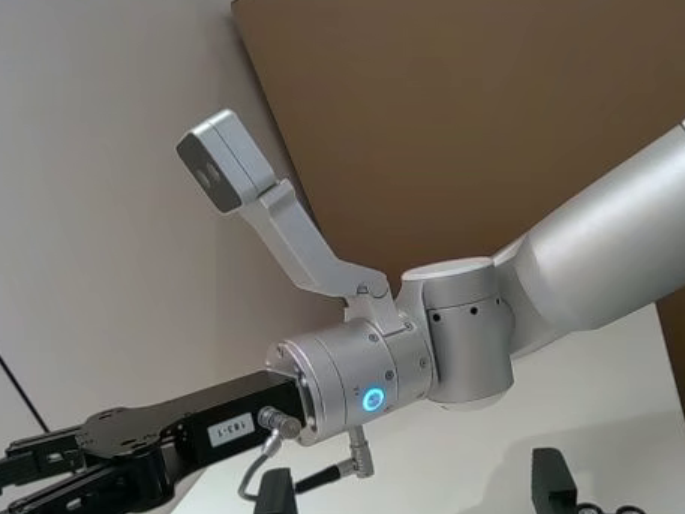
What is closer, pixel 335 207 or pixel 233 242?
pixel 233 242

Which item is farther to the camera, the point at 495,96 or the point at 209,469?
the point at 495,96

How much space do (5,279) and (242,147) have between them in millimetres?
373

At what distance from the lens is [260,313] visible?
0.846m

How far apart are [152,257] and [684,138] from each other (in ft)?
1.859

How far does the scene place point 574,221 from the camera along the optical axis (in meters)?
0.313

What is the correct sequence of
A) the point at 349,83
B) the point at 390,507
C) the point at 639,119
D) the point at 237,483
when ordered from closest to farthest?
the point at 390,507 → the point at 237,483 → the point at 639,119 → the point at 349,83

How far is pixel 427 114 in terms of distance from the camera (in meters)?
0.835

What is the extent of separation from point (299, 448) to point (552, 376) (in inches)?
11.61

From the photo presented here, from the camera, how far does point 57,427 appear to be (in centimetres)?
54.8

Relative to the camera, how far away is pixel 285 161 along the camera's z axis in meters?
0.974

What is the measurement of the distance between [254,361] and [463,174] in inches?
15.59

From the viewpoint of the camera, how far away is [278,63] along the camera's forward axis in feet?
2.919

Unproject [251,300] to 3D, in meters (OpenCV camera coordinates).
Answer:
(-0.126, 0.061, 0.832)

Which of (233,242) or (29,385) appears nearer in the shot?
(29,385)

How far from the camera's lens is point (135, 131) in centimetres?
71.3

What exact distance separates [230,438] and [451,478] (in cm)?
32.1

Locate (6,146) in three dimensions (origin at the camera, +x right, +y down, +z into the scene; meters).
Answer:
(-0.309, -0.102, 0.572)

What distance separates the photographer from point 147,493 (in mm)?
226

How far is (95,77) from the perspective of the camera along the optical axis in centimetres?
67.7

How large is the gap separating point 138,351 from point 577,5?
0.656 meters

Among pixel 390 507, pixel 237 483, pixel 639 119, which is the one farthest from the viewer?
pixel 639 119

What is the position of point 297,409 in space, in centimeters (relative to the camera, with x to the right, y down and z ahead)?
(-2.1, 7.4, 28.4)
